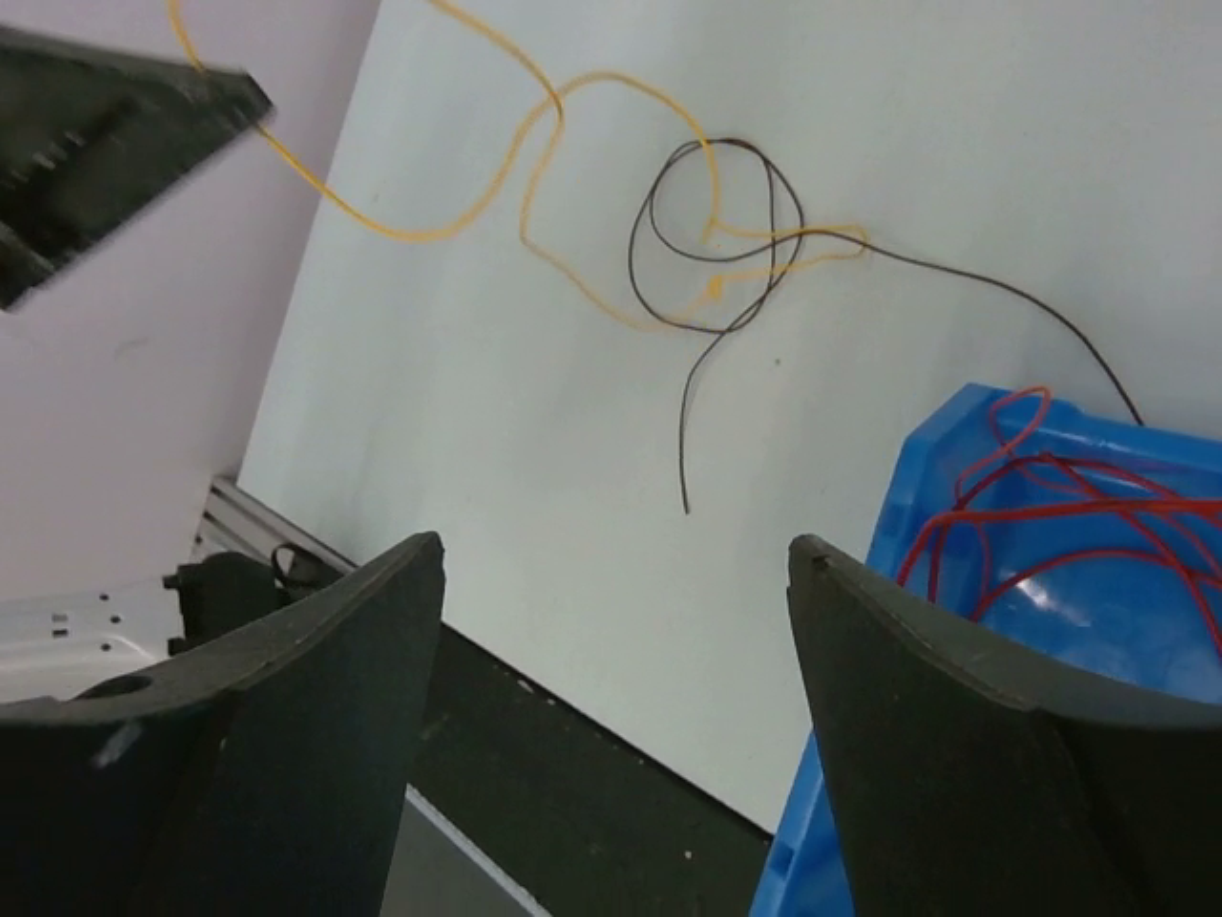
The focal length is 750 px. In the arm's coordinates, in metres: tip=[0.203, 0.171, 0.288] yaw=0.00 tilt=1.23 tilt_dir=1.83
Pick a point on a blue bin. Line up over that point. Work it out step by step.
Blue bin: at (1121, 619)
Where the gripper would land: (952, 612)
Error right in the image: about 0.069 m
Error up in the image: about -0.006 m
Image right, in the arm's axes = (cos(yaw), sin(yaw)) = (cos(0.00), sin(0.00)) = (1.000, 0.000)
Image up, in the arm's axes = (-sin(yaw), cos(yaw)) = (0.000, 1.000)
Move = error right * image right + error up * image up = 0.069 * (1.000, 0.000) + (-0.006) * (0.000, 1.000) = (0.069, -0.006) m
Goal = tip + move = (0.203, 0.171) + (0.069, -0.006) = (0.272, 0.165) m
Length of the move = sqrt(0.069^2 + (-0.006)^2) = 0.069 m
Lined up to begin with (within 0.02 m)? 0.069 >= 0.02, so no
